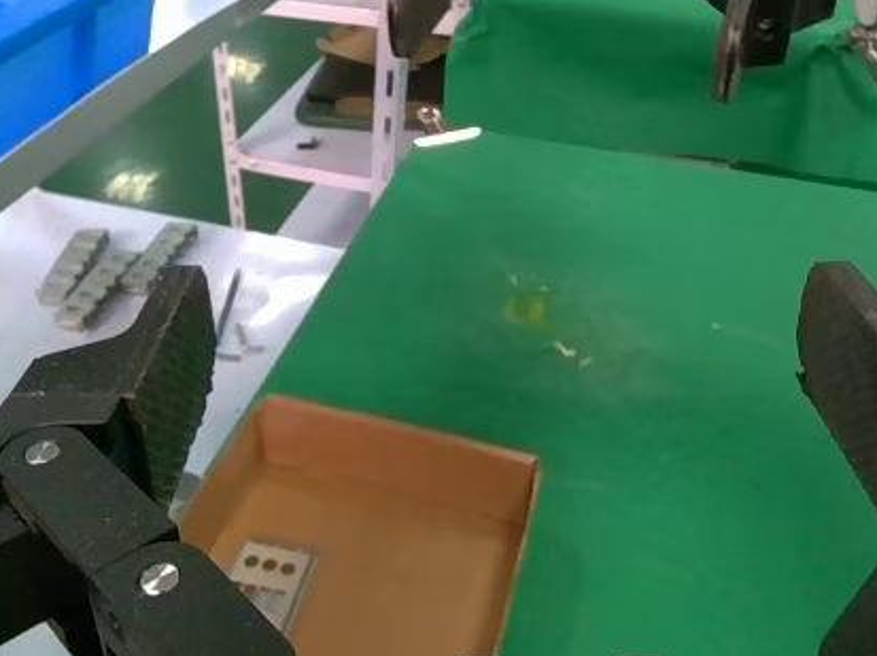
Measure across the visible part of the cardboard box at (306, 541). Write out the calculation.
Physical span ≈ 19.1 cm
Opposite edges: (188, 513), (512, 591)
Span in pixels = √((512 − 188)² + (591 − 513)²) = 333 px
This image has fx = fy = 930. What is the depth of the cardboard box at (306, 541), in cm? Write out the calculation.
Distance from the camera = focal length × physical span ÷ span in pixels = 930 × 19.1 ÷ 333 = 53.3 cm
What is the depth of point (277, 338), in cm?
86.5
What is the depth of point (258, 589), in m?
0.515
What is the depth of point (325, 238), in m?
2.030
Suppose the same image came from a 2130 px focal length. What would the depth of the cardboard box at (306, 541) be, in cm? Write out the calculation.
Distance from the camera = focal length × physical span ÷ span in pixels = 2130 × 19.1 ÷ 333 = 122.2 cm
